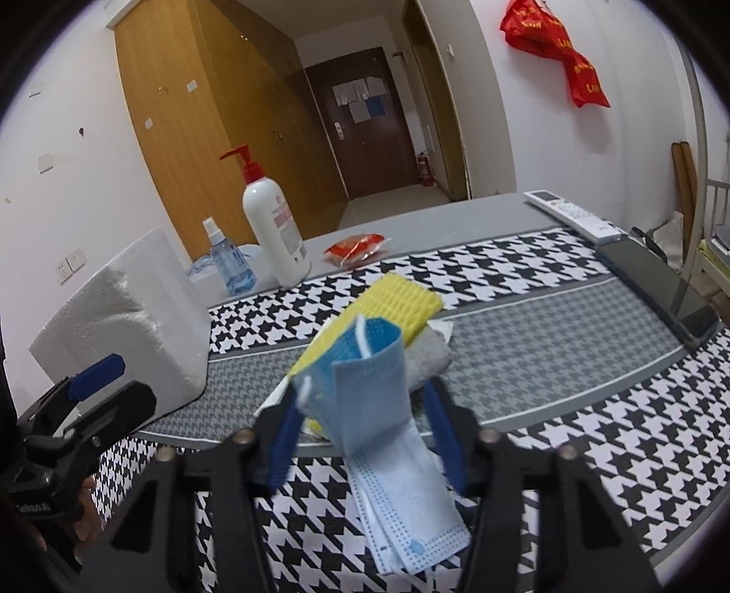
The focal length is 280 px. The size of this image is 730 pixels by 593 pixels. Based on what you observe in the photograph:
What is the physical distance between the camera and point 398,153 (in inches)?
128.82

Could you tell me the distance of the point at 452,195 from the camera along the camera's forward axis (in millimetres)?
2577

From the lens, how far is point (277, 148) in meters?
1.65

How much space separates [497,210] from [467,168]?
5.544ft

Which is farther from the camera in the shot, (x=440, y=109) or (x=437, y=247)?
(x=440, y=109)

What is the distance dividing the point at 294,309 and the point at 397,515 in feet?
0.84

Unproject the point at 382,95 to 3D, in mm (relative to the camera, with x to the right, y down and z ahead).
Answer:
(215, -2744, 2793)

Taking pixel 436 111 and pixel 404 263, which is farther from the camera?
pixel 436 111

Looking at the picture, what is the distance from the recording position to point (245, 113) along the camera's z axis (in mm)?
1238

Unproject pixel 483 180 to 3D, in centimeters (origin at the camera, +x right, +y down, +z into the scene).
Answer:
(74.0, -81.9, 151.3)

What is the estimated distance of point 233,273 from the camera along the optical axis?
396mm

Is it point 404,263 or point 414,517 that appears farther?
point 404,263

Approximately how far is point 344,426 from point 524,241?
0.995 feet

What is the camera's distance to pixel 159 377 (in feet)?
0.69

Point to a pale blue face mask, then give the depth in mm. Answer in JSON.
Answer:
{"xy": [374, 365], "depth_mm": 106}

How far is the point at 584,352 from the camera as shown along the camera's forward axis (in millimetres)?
158

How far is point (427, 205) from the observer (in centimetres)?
271.7

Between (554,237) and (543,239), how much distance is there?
0.02m
